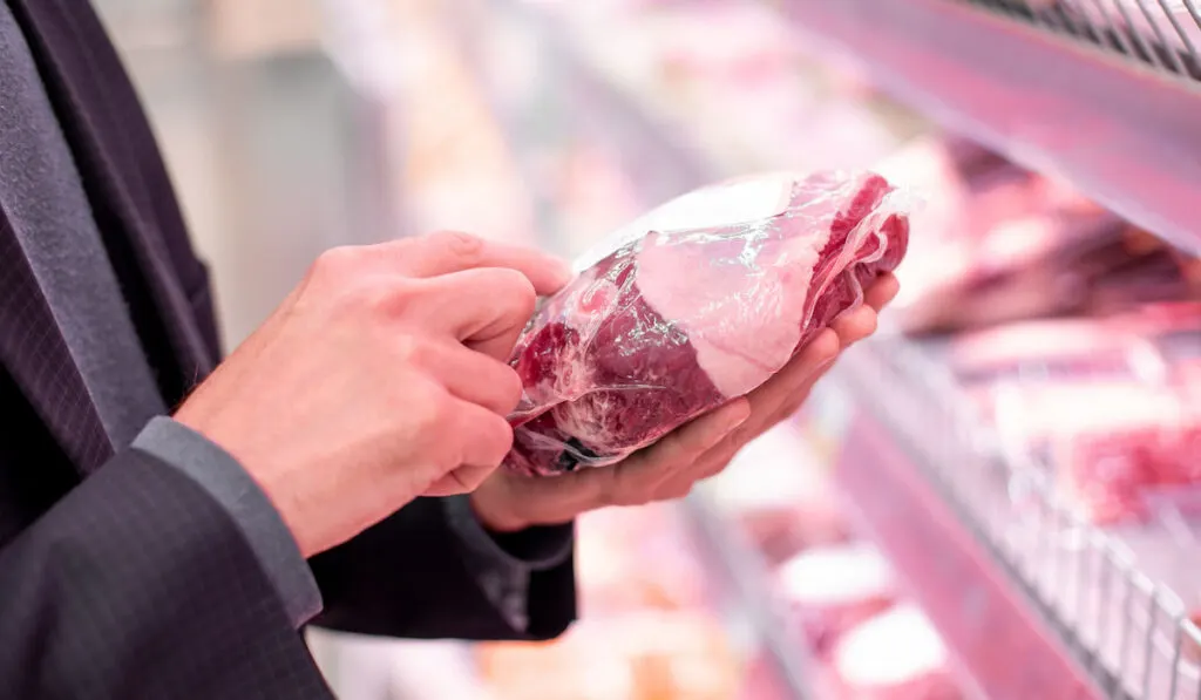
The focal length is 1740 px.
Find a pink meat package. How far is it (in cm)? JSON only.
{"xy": [697, 310], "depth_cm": 68.4}
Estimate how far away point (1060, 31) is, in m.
0.76
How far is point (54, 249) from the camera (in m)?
0.73
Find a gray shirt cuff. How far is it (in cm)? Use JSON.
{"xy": [238, 508], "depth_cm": 59.0}
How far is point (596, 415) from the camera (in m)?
0.70
